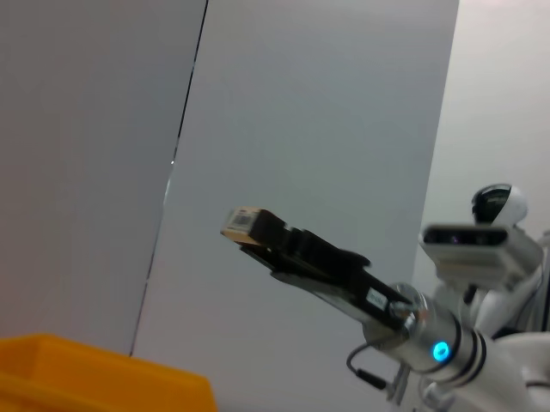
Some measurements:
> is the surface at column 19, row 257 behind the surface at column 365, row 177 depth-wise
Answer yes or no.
no
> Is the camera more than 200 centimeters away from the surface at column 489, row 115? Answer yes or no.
no
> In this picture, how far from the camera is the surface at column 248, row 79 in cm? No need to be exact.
86
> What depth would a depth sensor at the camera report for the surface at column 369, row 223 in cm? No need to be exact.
80
